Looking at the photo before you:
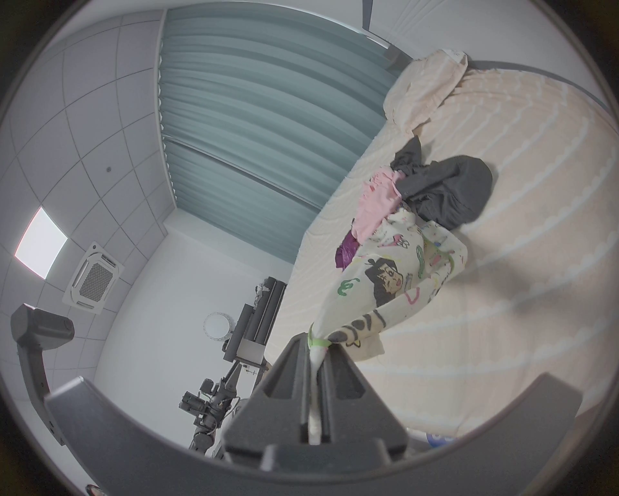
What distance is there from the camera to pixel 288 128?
4.514 ft

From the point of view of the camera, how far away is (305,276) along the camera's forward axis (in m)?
1.181

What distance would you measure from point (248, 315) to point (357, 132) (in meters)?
2.955

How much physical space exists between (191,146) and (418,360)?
9.032 ft

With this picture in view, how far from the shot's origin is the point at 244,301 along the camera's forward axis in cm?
303.0

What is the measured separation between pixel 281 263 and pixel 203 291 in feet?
5.343

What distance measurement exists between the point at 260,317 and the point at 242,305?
53.6 cm

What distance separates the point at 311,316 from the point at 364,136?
58.81 inches

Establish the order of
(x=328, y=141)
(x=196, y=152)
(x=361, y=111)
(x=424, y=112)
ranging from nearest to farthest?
(x=424, y=112) < (x=361, y=111) < (x=328, y=141) < (x=196, y=152)

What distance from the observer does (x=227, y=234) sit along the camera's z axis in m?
3.097

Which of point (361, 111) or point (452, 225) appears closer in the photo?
point (452, 225)

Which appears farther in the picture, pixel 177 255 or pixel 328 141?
pixel 177 255

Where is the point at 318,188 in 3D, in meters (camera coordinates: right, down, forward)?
(0.110, -0.689, 1.848)

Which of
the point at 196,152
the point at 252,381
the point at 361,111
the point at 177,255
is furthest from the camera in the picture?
the point at 177,255

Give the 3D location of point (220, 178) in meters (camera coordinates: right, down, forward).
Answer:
(-1.220, -0.973, 2.050)

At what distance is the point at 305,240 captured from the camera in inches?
70.40

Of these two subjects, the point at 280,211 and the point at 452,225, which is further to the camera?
the point at 280,211

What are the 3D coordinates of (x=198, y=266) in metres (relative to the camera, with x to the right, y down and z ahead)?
(-2.195, 0.369, 2.948)

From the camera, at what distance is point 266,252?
3.265 meters

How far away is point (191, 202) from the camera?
8.738 ft

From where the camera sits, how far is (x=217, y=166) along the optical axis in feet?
6.238

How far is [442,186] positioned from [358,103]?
132.8cm

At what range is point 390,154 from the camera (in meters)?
0.661
